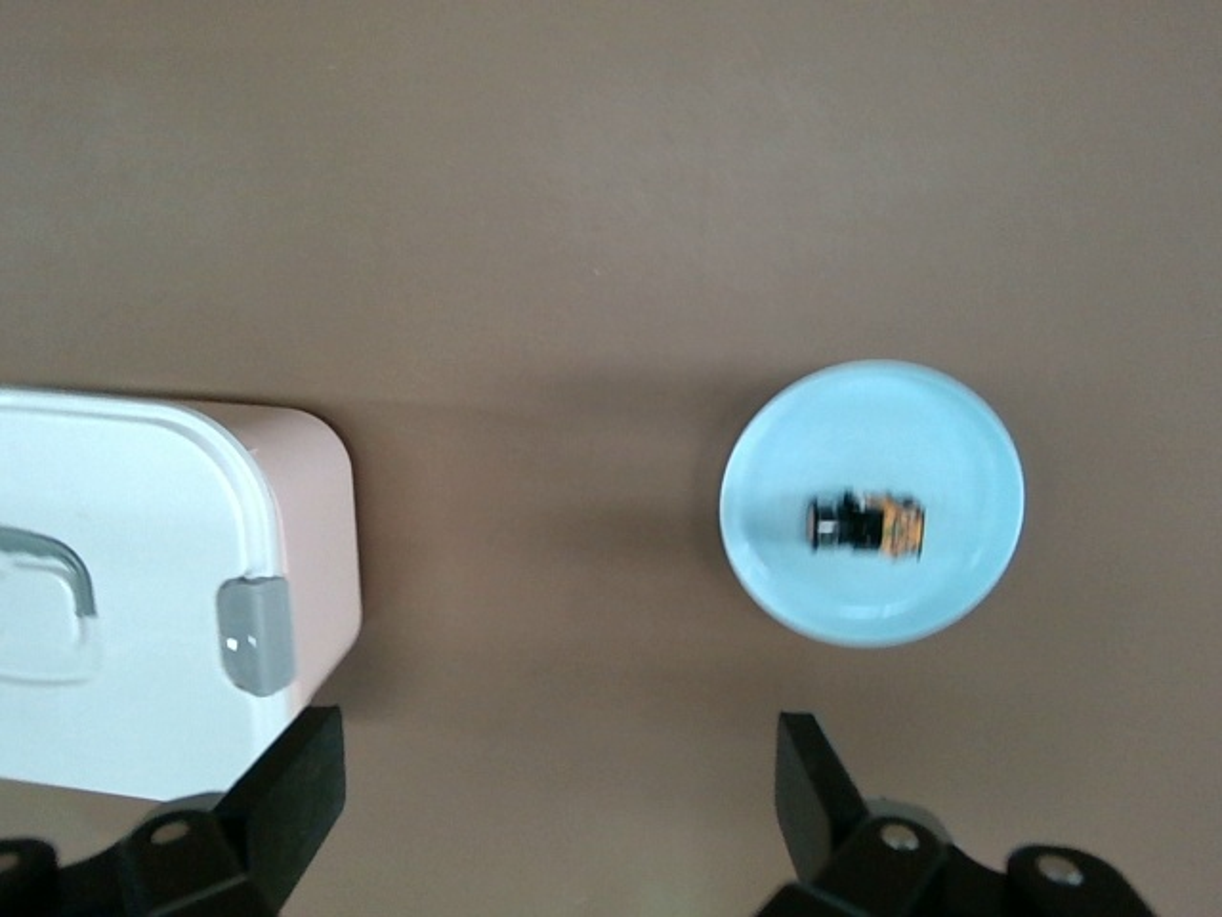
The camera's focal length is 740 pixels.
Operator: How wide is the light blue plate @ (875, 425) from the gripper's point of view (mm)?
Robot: I'd say 184 mm.
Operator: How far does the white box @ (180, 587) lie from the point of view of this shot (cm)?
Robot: Maybe 39.1 cm.
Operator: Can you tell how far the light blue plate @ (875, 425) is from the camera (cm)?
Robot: 46.3 cm from the camera.
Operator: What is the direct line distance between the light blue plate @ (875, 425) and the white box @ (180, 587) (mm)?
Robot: 412 mm or so.
